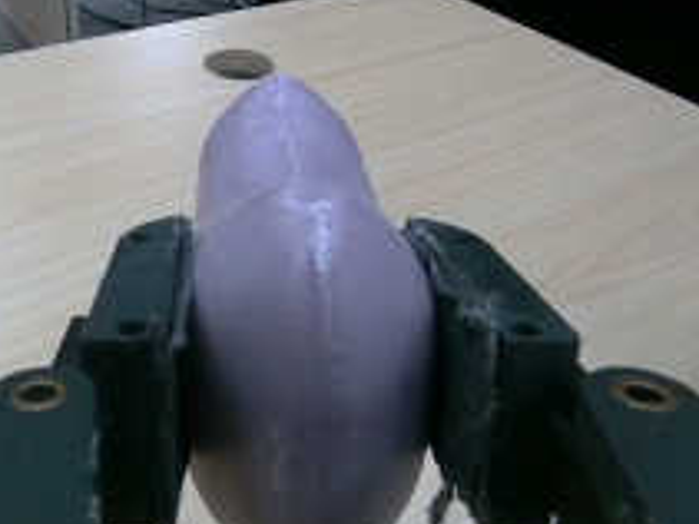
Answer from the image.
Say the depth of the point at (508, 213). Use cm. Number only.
39.9

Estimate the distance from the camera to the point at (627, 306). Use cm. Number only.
35.5

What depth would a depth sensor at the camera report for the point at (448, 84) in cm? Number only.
52.3

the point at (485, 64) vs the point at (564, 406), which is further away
point at (485, 64)

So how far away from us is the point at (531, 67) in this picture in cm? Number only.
56.6

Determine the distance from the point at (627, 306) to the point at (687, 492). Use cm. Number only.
31.1

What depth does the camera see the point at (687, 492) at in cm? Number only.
6.0

